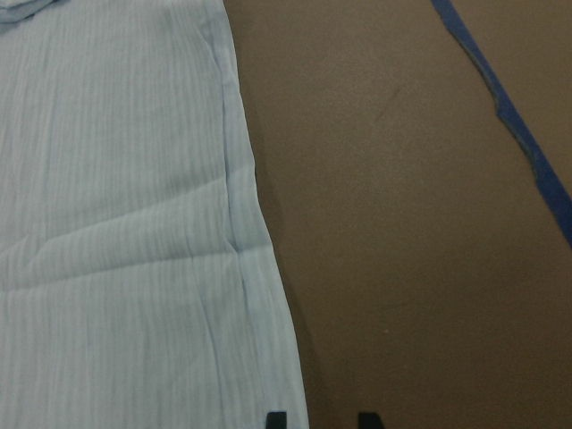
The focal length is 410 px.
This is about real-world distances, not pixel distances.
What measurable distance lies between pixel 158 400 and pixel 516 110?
0.214m

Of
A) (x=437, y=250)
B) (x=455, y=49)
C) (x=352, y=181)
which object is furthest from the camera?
(x=455, y=49)

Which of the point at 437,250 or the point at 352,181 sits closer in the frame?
the point at 437,250

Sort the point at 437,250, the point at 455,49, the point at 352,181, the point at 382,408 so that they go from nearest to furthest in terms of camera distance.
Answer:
the point at 382,408, the point at 437,250, the point at 352,181, the point at 455,49

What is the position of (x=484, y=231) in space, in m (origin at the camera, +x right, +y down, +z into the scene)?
(0.086, 0.008, 0.179)

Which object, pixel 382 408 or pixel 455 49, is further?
pixel 455 49

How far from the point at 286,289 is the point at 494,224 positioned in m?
0.095

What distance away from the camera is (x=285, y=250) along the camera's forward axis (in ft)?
0.643

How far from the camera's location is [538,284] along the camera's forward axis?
0.542 ft

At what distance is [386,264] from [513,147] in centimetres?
8.2

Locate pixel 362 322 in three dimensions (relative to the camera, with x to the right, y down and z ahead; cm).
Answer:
(3.2, 4.6, 17.4)

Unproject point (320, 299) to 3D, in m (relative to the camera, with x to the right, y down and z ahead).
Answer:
(0.015, 0.038, 0.182)

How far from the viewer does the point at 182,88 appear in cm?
25.7

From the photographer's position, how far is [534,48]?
213 millimetres

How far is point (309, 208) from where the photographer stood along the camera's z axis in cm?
20.3

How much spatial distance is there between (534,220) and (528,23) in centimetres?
11.6

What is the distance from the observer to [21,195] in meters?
0.249

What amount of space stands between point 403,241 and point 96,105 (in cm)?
21.2

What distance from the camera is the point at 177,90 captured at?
0.845 feet

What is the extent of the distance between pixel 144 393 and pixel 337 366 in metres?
0.087

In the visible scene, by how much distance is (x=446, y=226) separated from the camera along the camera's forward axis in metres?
0.183

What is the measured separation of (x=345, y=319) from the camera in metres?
0.177

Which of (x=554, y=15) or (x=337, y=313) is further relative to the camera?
(x=554, y=15)
